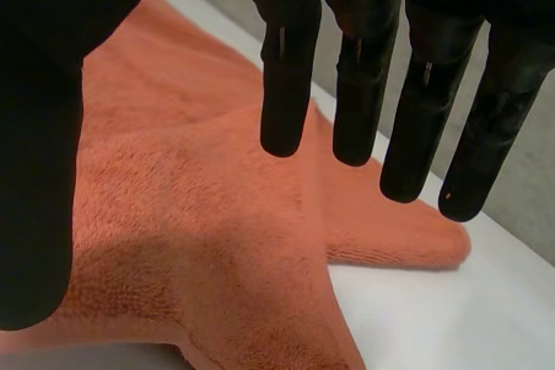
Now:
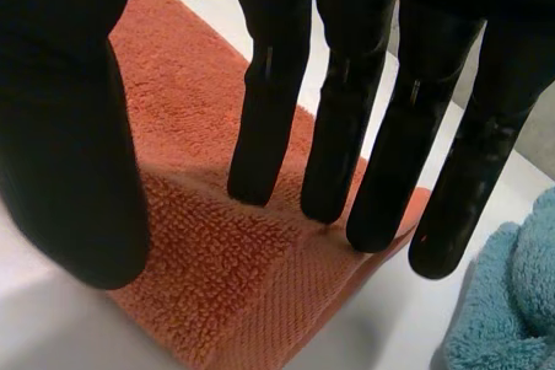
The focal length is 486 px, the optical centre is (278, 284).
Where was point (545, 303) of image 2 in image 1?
out of view
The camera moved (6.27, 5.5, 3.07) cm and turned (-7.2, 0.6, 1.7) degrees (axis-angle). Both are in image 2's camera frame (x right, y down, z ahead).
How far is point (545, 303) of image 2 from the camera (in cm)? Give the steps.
In image 1: out of view, so can't triangulate
Depth ≈ 17.6 cm
